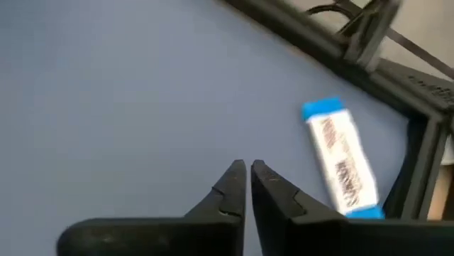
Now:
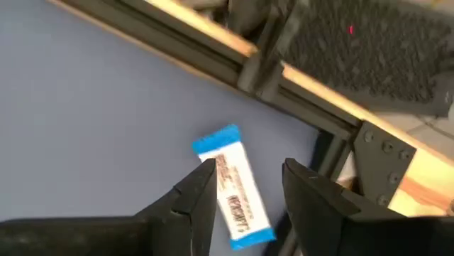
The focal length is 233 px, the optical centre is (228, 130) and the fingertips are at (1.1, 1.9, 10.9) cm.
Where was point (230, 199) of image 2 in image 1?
[337, 166]
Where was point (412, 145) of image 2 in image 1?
out of view
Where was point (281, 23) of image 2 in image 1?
[377, 18]
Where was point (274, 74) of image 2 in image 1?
[375, 48]
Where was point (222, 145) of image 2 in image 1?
[330, 110]
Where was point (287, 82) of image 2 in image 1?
[383, 61]
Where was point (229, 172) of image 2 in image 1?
[337, 137]
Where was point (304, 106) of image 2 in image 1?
[398, 86]
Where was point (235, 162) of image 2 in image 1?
[342, 128]
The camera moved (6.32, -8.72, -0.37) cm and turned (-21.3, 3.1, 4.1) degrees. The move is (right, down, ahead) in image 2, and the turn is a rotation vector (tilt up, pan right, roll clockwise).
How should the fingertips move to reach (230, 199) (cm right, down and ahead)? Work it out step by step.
Same point in image 1: (337, 166)
Lens distortion: small
Corrected for the turn = (337, 166) rotated by (21.3, -3.1, -4.1) degrees = (323, 71)
Disparity in y = 71 − 199 = -128 px
Pixels from centre = 71 − 130 = -59 px
Depth = (focal length × move down − pixels from centre × move ahead) / disparity = (233 × (-8.72) − (-59) × (-0.37)) / (-128) = (-2031.76 − 21.83) / (-128) = -2053.59 / (-128) = 16.0 cm
Right of the camera = (x − centre x) × depth / focal length = (230 − 228) × 16.0 / 233 = 0.1 cm
Down from the camera = (y − centre y) × depth / focal length = (199 − 130) × 16.0 / 233 = 4.7 cm
Offset = (right, down, depth) − fingertips = (0.1, 4.7, 16.0) − (1.1, 1.9, 10.9) = (-1.0, 2.8, 5.1) cm
Between the fingers? no
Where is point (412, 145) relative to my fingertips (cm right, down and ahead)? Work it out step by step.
Same point in image 1: out of view, so can't triangulate
Depth by eye ≈ 17.4 cm
Right of the camera ≈ 13.9 cm
Down from the camera ≈ 1.1 cm
Offset = (right, down, depth) − fingertips = (13.9, 1.1, 17.4) − (1.1, 1.9, 10.9) = (12.8, -0.8, 6.5) cm
Between the fingers? no
